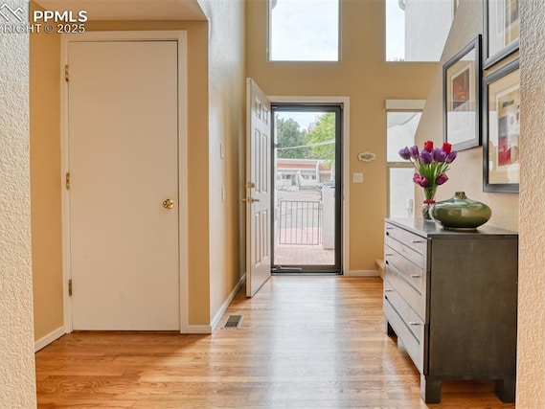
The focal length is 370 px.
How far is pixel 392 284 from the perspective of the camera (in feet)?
7.84

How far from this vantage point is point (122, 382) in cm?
194

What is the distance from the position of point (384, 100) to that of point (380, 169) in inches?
31.3

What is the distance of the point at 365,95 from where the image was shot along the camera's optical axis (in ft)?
14.0

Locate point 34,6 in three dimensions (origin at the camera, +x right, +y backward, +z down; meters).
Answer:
(-1.43, -2.22, -1.19)

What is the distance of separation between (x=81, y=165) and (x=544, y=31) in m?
2.60

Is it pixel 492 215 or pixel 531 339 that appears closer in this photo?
pixel 531 339

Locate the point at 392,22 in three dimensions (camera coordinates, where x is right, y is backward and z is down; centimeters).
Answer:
(140, -430, -212)

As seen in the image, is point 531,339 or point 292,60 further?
point 292,60

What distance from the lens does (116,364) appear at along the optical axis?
2148 millimetres

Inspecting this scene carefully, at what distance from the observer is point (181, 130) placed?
2532 mm

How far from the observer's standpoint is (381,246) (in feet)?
14.2

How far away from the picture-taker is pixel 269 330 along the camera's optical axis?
8.64 feet

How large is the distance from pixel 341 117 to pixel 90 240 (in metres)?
3.04

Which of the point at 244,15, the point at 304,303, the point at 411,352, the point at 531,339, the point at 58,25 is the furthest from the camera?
the point at 244,15

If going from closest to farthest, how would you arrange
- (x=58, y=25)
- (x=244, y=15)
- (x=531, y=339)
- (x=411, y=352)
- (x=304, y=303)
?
(x=531, y=339) < (x=411, y=352) < (x=58, y=25) < (x=304, y=303) < (x=244, y=15)

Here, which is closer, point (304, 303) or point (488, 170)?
point (488, 170)

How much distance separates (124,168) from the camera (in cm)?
256

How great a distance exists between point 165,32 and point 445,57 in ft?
6.51

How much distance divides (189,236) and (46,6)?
65.3 inches

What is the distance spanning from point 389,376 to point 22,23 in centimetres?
213

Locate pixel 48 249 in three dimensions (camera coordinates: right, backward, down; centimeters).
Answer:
(-149, -246, 30)

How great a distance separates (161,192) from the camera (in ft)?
8.43
